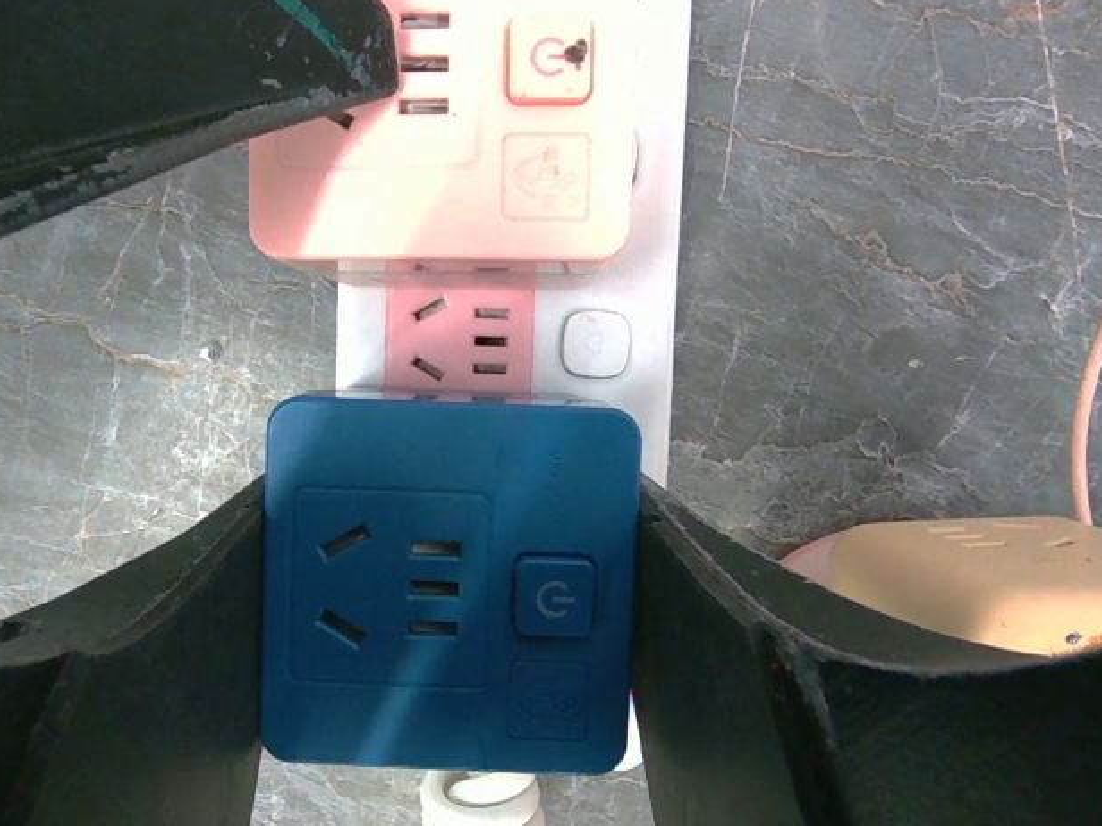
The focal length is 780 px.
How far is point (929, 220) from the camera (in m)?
0.20
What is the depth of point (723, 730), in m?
0.09
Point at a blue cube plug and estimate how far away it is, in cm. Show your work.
Pixel: (449, 505)
Edges: (443, 767), (455, 399)
Span in the image = √((455 − 443)² + (767 − 399)²) = 368 px
True span ≈ 5.7 cm
Distance = focal length × true span ÷ span in the image = 780 × 5.7 ÷ 368 = 12.1 cm
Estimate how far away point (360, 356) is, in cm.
17.9
